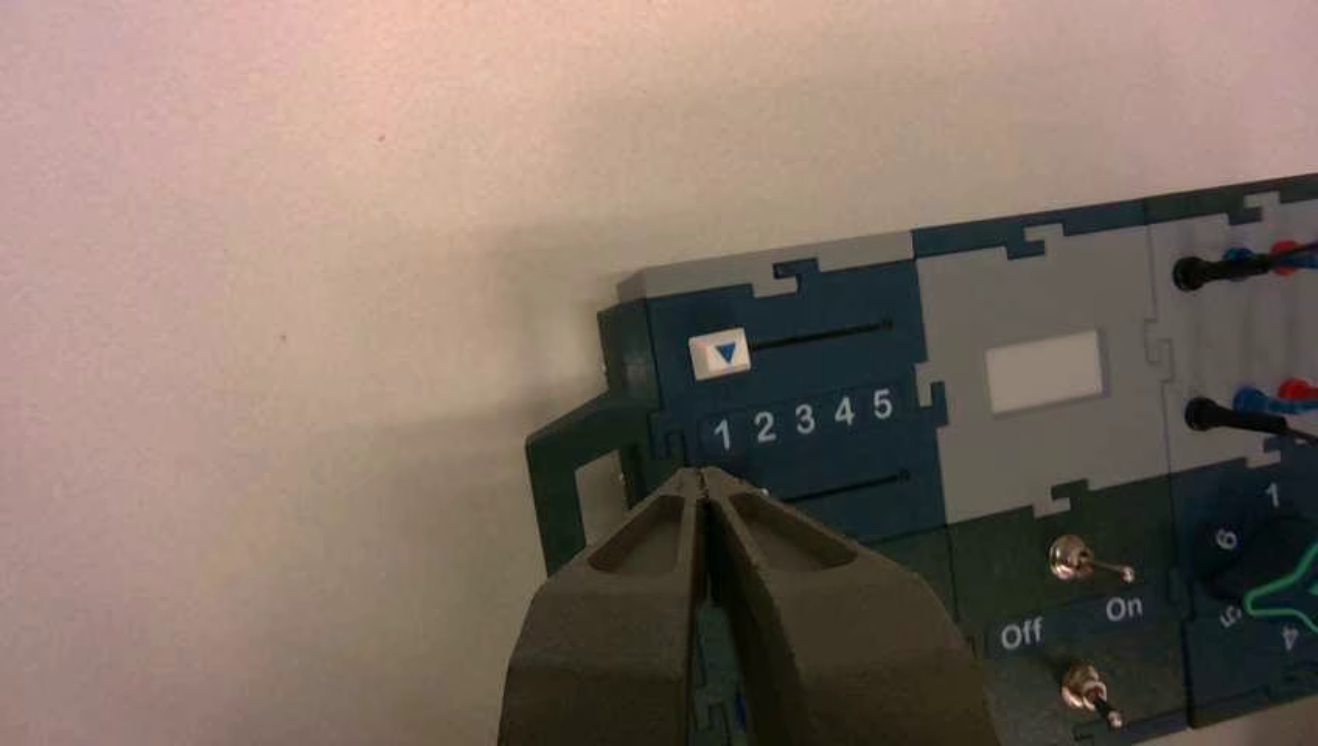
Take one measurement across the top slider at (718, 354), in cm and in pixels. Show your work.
True span: about 2.0 cm
Endpoints: (690, 360), (748, 348)
Span in pixels = sqrt((748 - 690)^2 + (360 - 348)^2) = 59 px
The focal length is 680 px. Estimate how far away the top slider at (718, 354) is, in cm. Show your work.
Distance from the camera = focal length * true span / span in pixels = 680 * 2.0 / 59 = 23.1 cm
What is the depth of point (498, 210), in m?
0.300
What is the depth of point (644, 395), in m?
0.227
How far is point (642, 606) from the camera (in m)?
0.079
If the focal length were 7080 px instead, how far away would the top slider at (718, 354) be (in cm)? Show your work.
Distance from the camera = focal length * true span / span in pixels = 7080 * 2.0 / 59 = 240.0 cm
